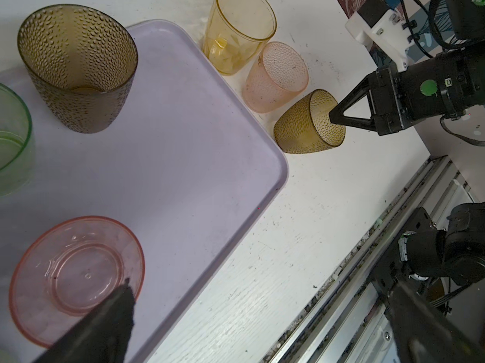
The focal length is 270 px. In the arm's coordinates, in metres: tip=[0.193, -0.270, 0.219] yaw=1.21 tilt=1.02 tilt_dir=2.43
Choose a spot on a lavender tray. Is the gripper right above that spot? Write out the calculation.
Lavender tray: at (196, 143)
Spot straight below the gripper: (154, 292)
Gap right in the image ≈ 0.025 m
Gap up in the image ≈ 0.153 m
Image right, in the arm's axes = (cos(yaw), sin(yaw)) = (cos(1.21), sin(1.21)) = (0.353, 0.936)
Image up, in the arm's axes = (-sin(yaw), cos(yaw)) = (-0.936, 0.353)
Move = gap right × image right + gap up × image up = 0.025 × (0.353, 0.936) + 0.153 × (-0.936, 0.353) = (-0.134, 0.077) m
New position = tip + move = (0.193, -0.270) + (-0.134, 0.077) = (0.059, -0.193) m
Distance to move = √((-0.134)² + 0.077²) = 0.155 m
Lined up (within 0.02 m)? 0.155 ≥ 0.02, so no
